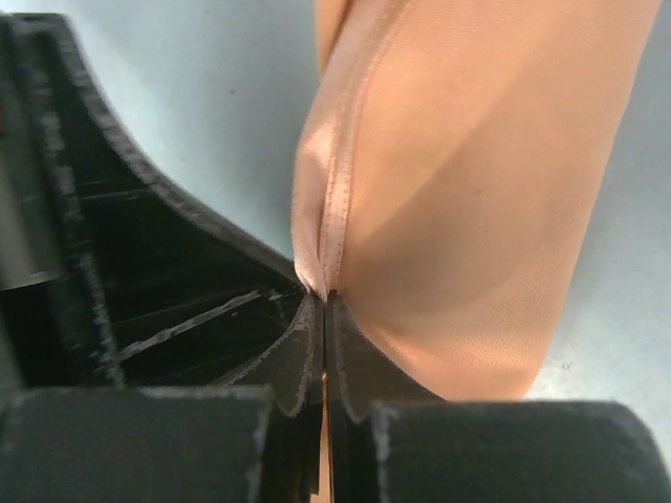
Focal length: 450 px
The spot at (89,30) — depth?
Around 18.6 cm.
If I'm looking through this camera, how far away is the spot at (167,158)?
Around 18.8 cm.
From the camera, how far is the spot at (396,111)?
It's about 13.0 cm away.
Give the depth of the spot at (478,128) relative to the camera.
I'd say 12.7 cm.
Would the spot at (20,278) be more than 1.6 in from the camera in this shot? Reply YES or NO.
YES
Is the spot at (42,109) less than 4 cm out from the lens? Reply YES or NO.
NO
